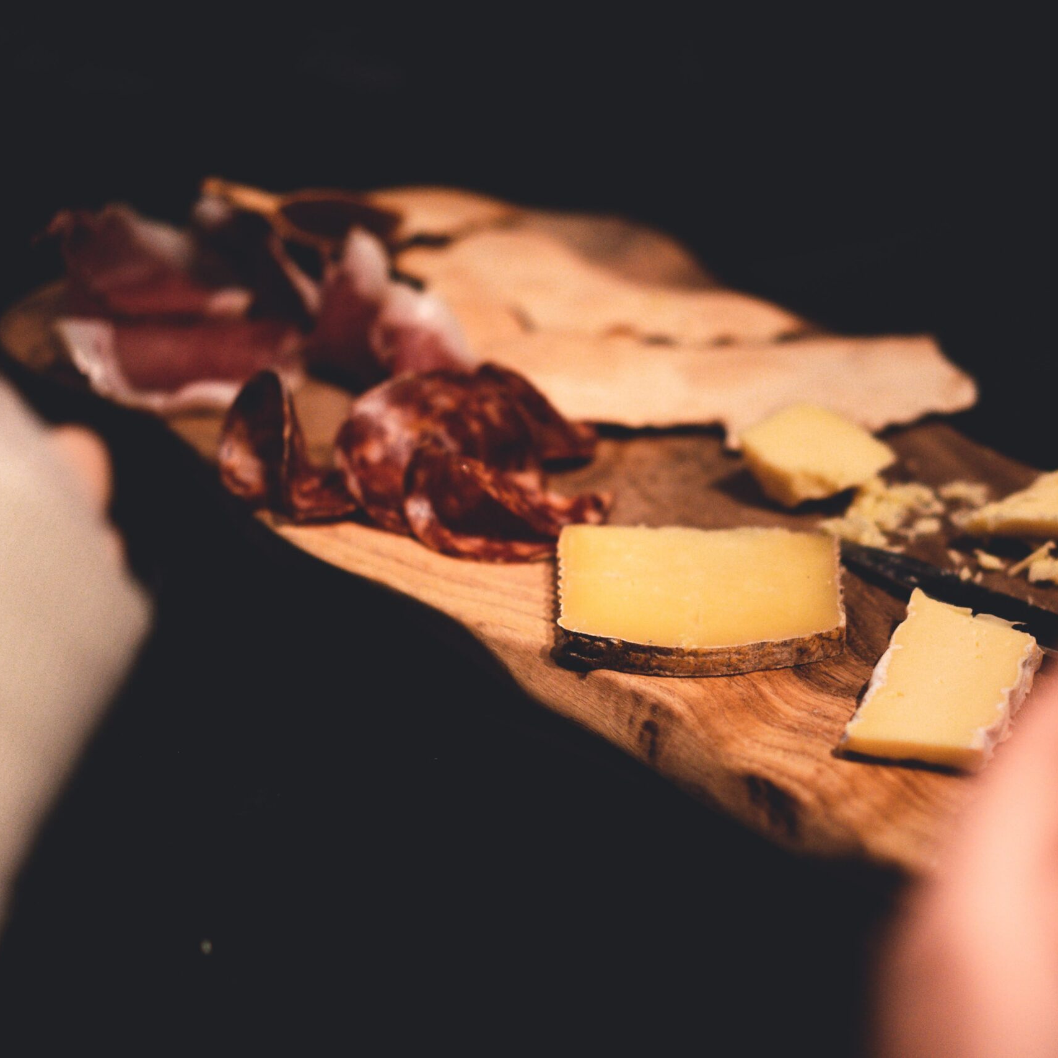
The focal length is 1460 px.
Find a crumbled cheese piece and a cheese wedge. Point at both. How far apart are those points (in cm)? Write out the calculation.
Crumbled cheese piece: at (1051, 508), depth ≈ 37.7 cm
Cheese wedge: at (698, 598), depth ≈ 34.7 cm
Offset across the image ≈ 9.5 cm
Depth offset = 37.7 − 34.7 = 3.0 cm
Distance = √(offset across the image² + depth offset²) = √(9.5² + 3.0²) = 10.0 cm
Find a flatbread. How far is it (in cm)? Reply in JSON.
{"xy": [739, 376], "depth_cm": 46.0}
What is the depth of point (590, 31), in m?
0.627
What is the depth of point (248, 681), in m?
0.376
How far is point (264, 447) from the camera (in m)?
0.401
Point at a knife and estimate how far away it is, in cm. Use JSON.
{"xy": [1010, 609], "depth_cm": 34.7}
